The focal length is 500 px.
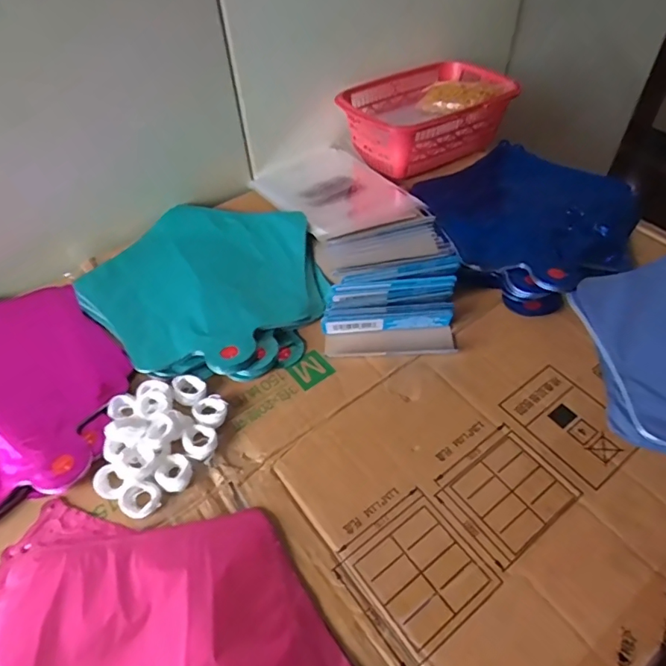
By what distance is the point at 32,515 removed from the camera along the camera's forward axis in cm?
35.8

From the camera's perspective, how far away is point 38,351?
454mm

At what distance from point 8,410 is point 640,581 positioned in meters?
0.483

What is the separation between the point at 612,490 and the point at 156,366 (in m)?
0.372

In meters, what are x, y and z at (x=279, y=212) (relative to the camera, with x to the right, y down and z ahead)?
(-0.061, -0.137, 0.571)

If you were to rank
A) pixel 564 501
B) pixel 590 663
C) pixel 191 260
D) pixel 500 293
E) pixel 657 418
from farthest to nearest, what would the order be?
pixel 191 260 > pixel 500 293 > pixel 657 418 > pixel 564 501 > pixel 590 663

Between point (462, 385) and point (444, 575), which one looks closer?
point (444, 575)

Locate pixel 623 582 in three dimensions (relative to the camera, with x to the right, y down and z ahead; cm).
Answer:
(18.7, 16.1, 32.0)

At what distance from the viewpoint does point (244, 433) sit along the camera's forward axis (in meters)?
0.395

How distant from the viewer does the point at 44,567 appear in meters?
0.328

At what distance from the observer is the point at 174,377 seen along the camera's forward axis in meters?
0.419

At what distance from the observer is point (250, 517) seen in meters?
0.344

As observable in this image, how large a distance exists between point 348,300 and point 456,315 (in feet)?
0.340

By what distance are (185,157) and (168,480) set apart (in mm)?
453

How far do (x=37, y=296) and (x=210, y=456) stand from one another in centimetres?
28.2

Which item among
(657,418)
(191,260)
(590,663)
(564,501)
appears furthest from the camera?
(191,260)

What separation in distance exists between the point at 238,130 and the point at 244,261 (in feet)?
0.644

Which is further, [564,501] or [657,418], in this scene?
[657,418]

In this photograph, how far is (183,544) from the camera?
0.330 meters

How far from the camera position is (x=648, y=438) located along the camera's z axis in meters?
0.379

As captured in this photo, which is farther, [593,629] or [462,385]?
[462,385]

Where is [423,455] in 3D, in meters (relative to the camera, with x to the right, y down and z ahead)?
(0.069, 0.093, 0.378)

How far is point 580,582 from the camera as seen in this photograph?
1.051 feet
